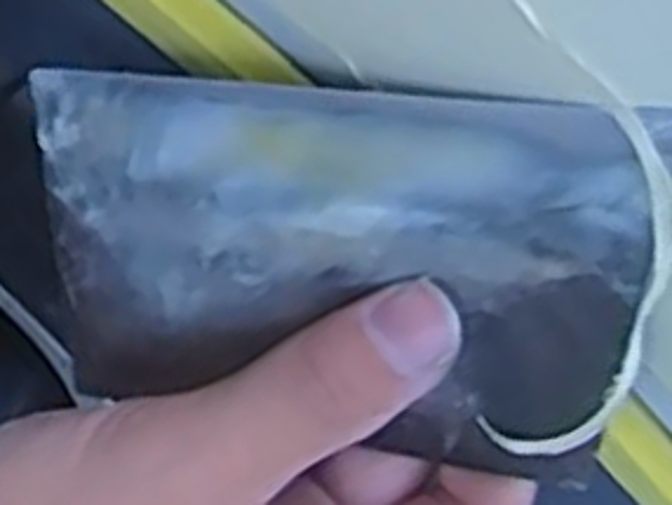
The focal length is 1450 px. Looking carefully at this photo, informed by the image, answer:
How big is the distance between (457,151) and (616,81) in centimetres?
3.3

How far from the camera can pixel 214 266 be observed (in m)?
0.296

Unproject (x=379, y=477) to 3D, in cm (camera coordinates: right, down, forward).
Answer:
(0.9, 4.5, 29.3)

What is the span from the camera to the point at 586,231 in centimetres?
25.5

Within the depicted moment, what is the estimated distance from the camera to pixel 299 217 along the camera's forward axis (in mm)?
281

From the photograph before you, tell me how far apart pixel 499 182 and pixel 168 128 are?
71 millimetres

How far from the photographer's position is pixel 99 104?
295mm

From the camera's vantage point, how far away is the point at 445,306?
0.269 meters

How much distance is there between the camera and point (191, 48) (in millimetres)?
302

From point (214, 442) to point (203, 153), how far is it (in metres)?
0.061

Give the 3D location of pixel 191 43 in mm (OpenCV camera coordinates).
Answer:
(-30, -44, 301)

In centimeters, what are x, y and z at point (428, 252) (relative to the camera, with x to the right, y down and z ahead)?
(1.7, 0.0, 27.1)

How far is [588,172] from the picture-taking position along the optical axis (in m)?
0.251

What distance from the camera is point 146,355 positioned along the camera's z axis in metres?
0.312

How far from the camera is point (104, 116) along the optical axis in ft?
0.970

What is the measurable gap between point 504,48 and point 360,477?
0.312ft

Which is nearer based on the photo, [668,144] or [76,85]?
[668,144]

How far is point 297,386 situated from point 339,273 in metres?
0.028

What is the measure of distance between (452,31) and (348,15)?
0.077 ft

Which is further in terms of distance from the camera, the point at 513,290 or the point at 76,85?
the point at 76,85
